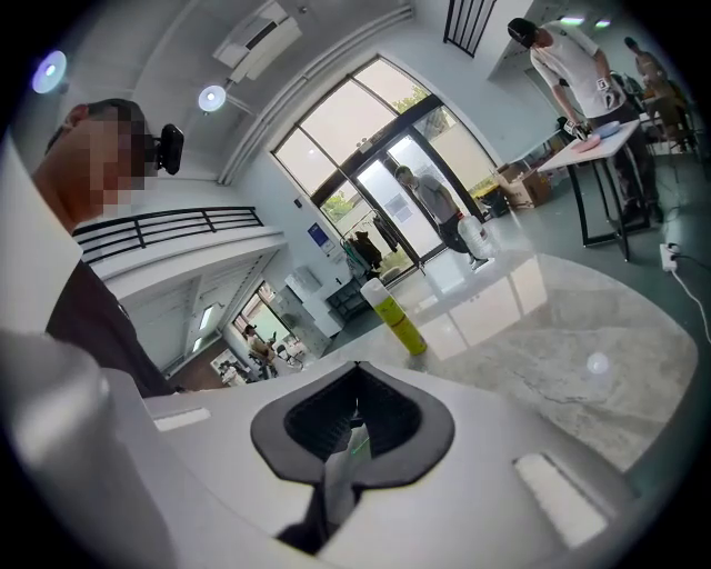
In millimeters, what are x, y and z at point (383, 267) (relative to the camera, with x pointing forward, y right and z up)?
(3600, 548, 266)

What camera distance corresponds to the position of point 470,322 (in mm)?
377

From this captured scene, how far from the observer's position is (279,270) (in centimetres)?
387.9

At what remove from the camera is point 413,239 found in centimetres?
325.2

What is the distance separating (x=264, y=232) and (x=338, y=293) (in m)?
1.994

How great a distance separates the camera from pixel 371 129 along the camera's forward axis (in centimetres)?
268.3

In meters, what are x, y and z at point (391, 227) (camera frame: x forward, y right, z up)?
(3.076, 0.628, 0.994)

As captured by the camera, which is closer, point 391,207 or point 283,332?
point 391,207

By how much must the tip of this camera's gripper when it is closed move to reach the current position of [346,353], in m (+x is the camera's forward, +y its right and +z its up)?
(0.602, -0.049, -0.279)

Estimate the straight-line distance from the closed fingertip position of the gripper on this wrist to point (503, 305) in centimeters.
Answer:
42.8

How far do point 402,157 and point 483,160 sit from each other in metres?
1.613

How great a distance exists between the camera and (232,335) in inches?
182.95

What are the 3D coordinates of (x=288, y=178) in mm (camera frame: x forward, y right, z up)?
(3103, -1497, 2156)

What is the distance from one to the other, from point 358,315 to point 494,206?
342.3 cm

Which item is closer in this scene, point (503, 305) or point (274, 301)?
point (503, 305)

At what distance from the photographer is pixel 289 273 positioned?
3.838m

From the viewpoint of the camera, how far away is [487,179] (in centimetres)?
247.5

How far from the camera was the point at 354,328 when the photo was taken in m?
3.035

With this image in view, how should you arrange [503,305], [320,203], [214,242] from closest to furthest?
[503,305] < [214,242] < [320,203]

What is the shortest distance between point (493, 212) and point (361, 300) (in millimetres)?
3101

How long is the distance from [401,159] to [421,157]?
0.389m

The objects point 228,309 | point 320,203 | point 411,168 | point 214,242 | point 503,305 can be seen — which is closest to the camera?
point 503,305

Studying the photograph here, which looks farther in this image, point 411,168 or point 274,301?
point 274,301

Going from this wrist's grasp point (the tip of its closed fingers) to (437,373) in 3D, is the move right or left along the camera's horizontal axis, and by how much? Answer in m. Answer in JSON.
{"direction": "right", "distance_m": 0.181}

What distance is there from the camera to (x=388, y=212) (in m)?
3.196

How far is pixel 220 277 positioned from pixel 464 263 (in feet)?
14.821

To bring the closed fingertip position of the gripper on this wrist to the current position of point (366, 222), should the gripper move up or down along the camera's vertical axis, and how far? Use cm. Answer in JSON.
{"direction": "up", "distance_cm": 116.2}
